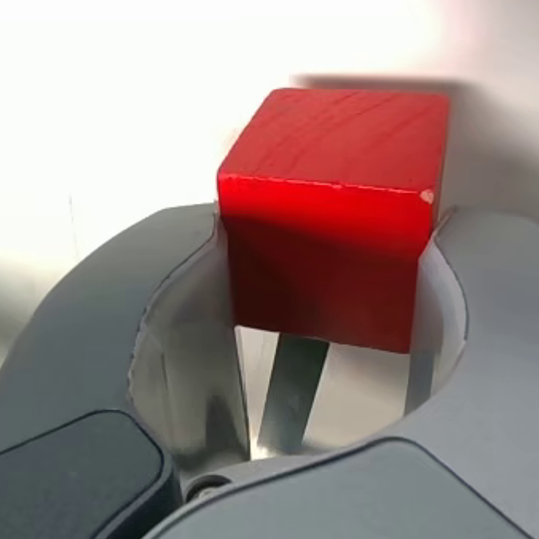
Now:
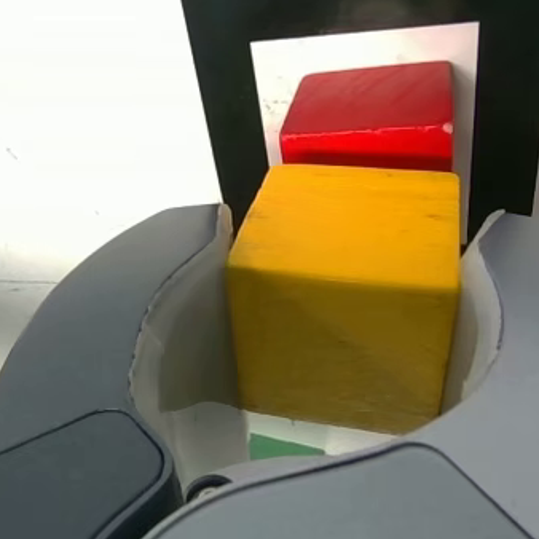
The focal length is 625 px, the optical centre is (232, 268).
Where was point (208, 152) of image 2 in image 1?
[267, 366]
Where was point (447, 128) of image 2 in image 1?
moved
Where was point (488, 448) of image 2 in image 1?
on the gripper
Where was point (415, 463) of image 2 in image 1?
on the gripper
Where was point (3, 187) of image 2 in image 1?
hidden
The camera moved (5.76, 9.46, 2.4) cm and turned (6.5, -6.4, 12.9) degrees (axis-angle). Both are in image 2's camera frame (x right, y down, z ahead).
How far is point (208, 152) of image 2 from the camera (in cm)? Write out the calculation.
In image 1: (267, 366)
Lens distortion: small
Corrected for the turn = (267, 366) rotated by (-6.5, 6.4, -12.9) degrees = (369, 423)
Disparity in y = 423 - 152 = 271 px
Pixels from centre = 423 - 268 = 155 px
Depth = (focal length * move down - pixels from centre * move ahead) / disparity = (625 * 9.46 - 155 * 2.4) / 271 = (5912.5 - 372) / 271 = 5540.5 / 271 = 20.4 cm
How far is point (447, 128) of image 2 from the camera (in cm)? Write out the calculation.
In image 1: it moved, so can't triangulate
Depth by eye ≈ 13.7 cm
